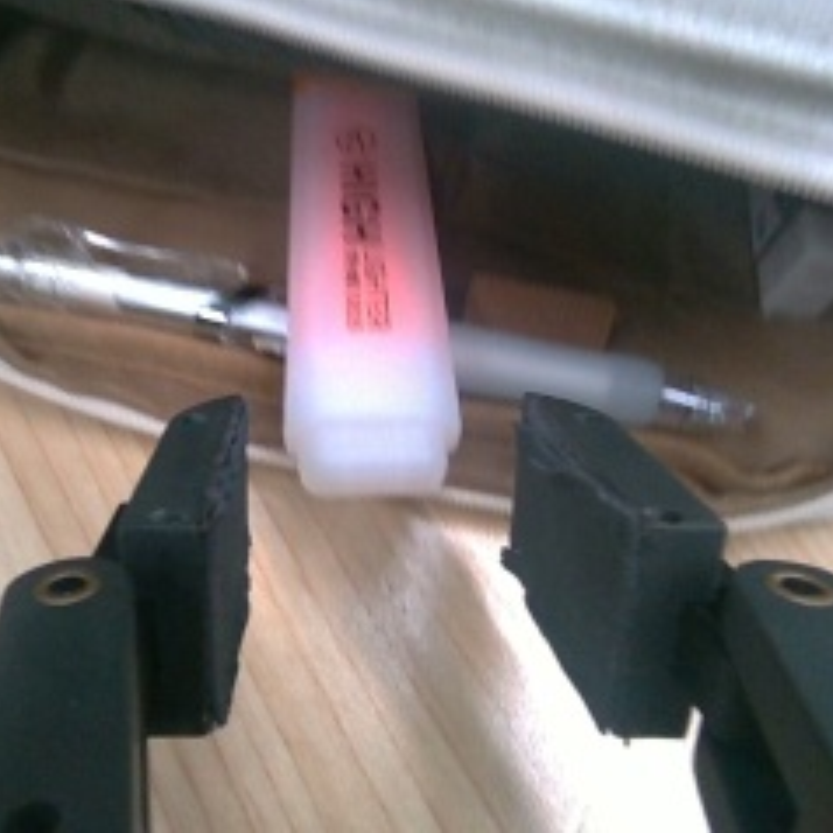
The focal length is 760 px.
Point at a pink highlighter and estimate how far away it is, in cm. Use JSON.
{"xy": [369, 285], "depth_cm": 12.2}
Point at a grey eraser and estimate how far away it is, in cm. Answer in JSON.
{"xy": [810, 253], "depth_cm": 12.9}
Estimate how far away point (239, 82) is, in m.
0.17
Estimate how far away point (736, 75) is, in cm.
8.7
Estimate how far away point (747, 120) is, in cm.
9.0
